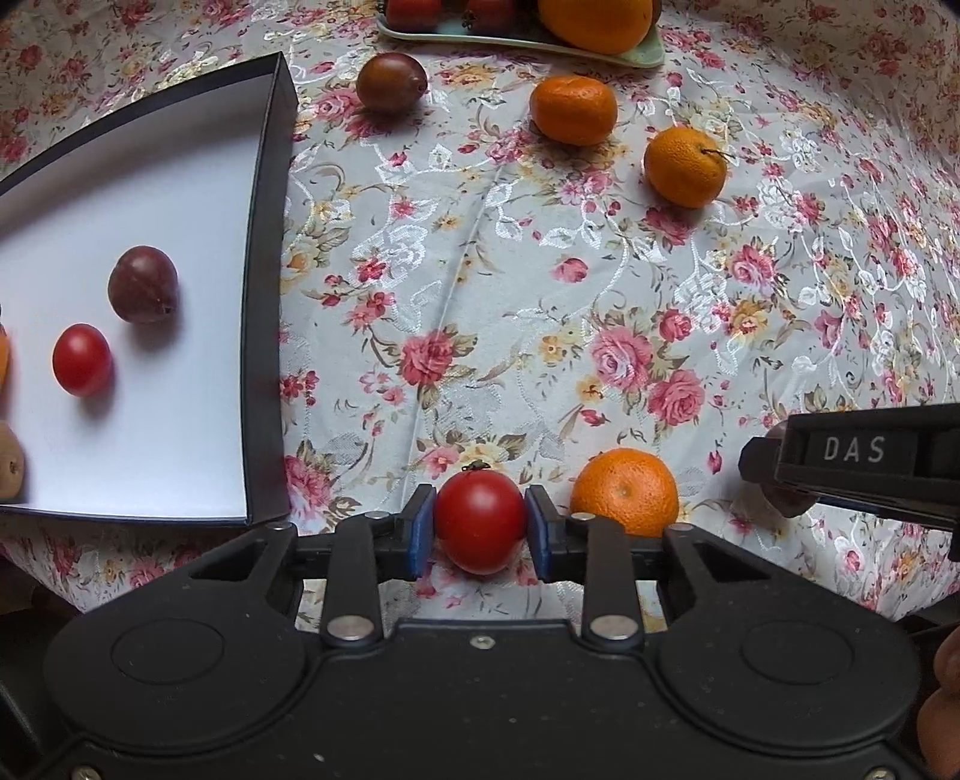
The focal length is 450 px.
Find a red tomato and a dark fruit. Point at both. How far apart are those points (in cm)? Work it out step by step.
Red tomato: at (478, 510), depth ≈ 13.1 cm
Dark fruit: at (141, 288), depth ≈ 14.5 cm
Offset in the image plane ≈ 16.4 cm
Depth offset = 14.5 − 13.1 = 1.4 cm
Distance = √(offset in the image plane² + depth offset²) = √(16.4² + 1.4²) = 16.5 cm
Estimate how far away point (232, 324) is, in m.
0.171
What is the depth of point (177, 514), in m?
0.156
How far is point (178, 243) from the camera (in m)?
0.174
